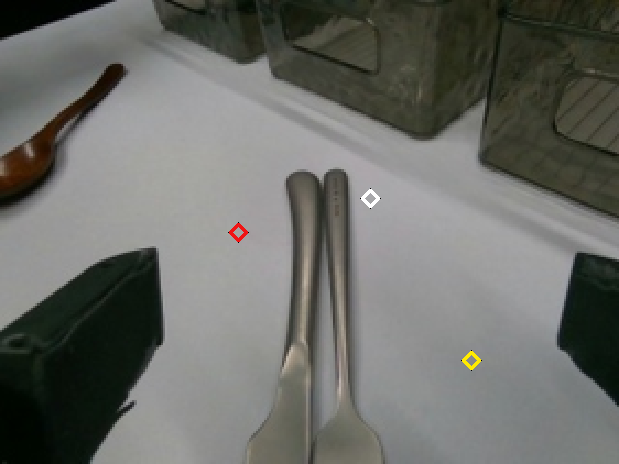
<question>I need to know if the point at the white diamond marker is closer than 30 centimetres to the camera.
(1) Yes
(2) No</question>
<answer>(1)</answer>
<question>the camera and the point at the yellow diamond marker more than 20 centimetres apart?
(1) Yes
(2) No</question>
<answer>(2)</answer>
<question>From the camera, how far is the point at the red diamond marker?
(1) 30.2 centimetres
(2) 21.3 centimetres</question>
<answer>(2)</answer>
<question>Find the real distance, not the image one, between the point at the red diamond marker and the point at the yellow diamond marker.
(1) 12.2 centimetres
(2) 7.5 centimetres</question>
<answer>(1)</answer>
